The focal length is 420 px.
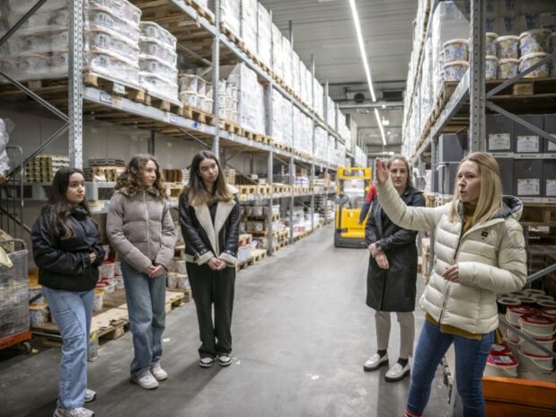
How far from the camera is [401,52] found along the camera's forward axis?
15684 millimetres

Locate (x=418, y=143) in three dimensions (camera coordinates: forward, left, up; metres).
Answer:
(8.84, -2.92, 1.36)

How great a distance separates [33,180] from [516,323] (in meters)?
4.86

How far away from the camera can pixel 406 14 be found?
40.5ft

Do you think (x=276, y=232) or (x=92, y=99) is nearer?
(x=92, y=99)

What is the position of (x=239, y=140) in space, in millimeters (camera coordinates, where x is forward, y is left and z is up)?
(7589, 701, 1227)

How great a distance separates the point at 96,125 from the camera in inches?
241

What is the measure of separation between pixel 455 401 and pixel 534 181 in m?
1.69

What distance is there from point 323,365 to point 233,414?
3.73 ft

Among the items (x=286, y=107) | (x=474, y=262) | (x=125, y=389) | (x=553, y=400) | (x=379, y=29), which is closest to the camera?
(x=474, y=262)

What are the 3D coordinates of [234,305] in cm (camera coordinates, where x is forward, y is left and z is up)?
(582, 60, -134)

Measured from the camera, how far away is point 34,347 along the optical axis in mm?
4127

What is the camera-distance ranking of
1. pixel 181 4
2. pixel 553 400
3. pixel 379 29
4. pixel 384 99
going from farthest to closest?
1. pixel 384 99
2. pixel 379 29
3. pixel 181 4
4. pixel 553 400

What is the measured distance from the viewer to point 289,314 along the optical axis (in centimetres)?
545

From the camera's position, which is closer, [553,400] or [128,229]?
[553,400]

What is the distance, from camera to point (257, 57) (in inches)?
322

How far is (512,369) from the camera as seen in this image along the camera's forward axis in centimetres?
303

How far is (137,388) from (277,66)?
787 cm

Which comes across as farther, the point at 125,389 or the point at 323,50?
the point at 323,50

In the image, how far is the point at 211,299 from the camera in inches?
151

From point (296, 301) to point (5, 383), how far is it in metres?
3.62

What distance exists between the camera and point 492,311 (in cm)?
234

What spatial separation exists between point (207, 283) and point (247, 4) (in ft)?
19.0
